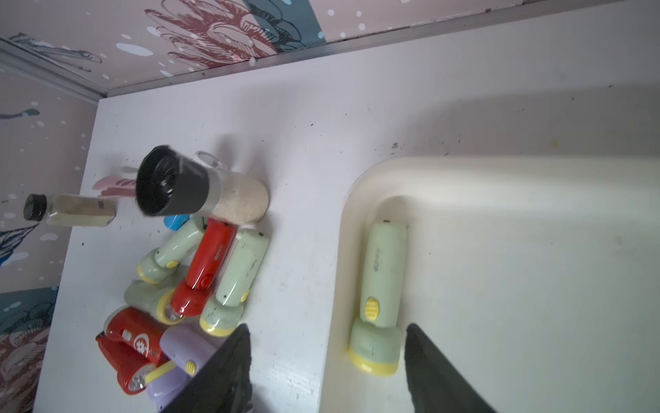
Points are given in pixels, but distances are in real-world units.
The distance of the point at (506, 256) from the point at (428, 304) is about 0.08m.
Of the point at (82, 302) and the point at (396, 274), the one nearer the lens is the point at (396, 274).
The point at (374, 310) is at a depth of 0.20m.
From the lens, the point at (546, 241) is about 0.19m away.
